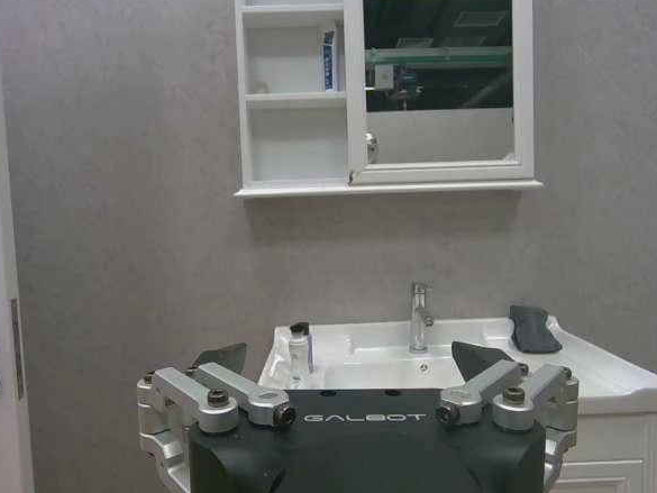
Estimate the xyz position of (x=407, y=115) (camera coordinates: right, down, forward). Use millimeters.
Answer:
(206, -345, 1154)

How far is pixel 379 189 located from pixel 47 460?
126.1 centimetres

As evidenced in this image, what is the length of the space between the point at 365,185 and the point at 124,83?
718mm

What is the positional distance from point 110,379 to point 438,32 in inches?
52.27

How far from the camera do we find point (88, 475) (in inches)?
51.37

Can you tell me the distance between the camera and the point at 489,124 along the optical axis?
115.9 cm

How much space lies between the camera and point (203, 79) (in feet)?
3.947

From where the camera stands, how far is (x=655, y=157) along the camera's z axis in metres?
1.225

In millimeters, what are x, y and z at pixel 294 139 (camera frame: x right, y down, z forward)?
(-93, -295, 1219)

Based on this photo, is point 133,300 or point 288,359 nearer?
point 288,359

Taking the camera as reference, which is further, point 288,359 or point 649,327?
point 649,327

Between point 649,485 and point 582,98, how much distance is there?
953 mm

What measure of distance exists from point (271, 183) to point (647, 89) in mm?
1067

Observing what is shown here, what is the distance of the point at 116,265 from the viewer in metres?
1.242

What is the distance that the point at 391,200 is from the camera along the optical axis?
4.050 ft

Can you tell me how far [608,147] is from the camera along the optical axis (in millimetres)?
1223

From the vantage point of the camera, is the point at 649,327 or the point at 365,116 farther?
the point at 649,327

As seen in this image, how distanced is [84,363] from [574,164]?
151.6cm

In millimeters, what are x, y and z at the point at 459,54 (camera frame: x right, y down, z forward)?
(341, -498, 1138)

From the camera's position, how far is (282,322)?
4.117ft

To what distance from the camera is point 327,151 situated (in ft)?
4.008
